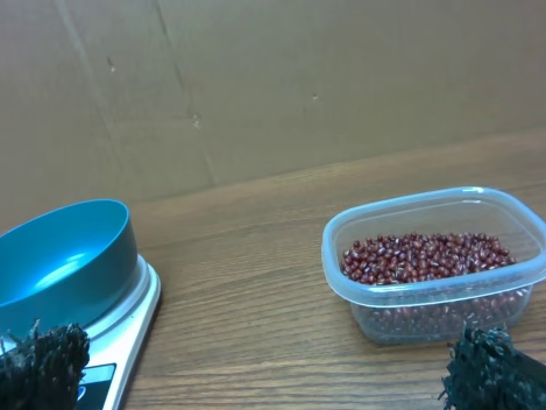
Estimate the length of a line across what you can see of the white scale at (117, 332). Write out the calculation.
Real span ≈ 5.1 cm
Edges: (86, 330), (138, 348)
Span in pixels = √((138 − 86)² + (348 − 330)²) = 55 px
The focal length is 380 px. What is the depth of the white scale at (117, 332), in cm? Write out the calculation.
Depth = focal length × real span ÷ span in pixels = 380 × 5.1 ÷ 55 = 35.2 cm
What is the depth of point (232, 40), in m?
0.542
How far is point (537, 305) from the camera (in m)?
0.294
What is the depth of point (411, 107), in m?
0.574
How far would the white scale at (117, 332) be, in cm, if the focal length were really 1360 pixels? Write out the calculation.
Depth = focal length × real span ÷ span in pixels = 1360 × 5.1 ÷ 55 = 126.1 cm
